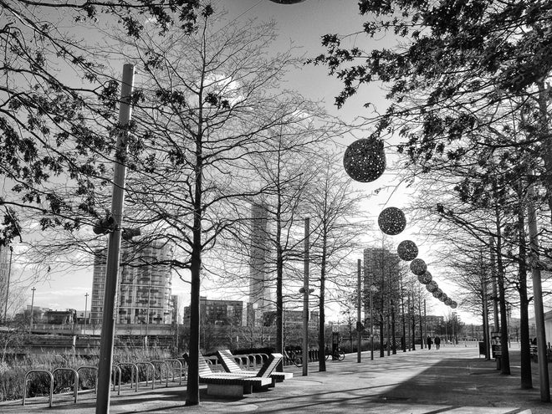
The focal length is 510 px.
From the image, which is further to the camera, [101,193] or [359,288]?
[359,288]

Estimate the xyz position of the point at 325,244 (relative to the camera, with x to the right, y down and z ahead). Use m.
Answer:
(2.12, 1.61, 21.81)

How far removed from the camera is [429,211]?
12.4 m

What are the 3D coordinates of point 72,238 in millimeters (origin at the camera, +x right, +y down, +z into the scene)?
(-4559, 711, 11325)

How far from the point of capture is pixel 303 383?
16.9 metres

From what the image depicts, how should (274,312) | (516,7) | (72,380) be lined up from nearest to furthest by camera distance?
(516,7), (72,380), (274,312)

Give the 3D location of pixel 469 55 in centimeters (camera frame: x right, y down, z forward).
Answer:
(201, -157, 533)

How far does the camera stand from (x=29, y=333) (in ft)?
183

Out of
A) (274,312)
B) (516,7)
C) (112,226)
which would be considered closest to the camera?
(516,7)

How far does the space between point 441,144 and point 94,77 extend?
4.11 m

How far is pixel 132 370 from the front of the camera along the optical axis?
550 inches

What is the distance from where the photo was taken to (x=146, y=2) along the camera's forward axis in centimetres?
546

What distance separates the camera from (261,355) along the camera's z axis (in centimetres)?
2081

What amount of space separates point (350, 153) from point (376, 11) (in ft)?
21.5

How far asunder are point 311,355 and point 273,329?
2371cm

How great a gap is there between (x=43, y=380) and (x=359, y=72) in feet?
39.5

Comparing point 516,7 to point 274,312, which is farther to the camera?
point 274,312

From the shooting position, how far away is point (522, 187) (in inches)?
307

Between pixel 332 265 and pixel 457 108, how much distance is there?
14647 mm

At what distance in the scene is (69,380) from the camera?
1400cm

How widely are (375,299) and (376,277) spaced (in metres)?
3.16

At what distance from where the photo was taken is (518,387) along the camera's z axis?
1551 cm

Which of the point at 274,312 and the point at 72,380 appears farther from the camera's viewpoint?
the point at 274,312
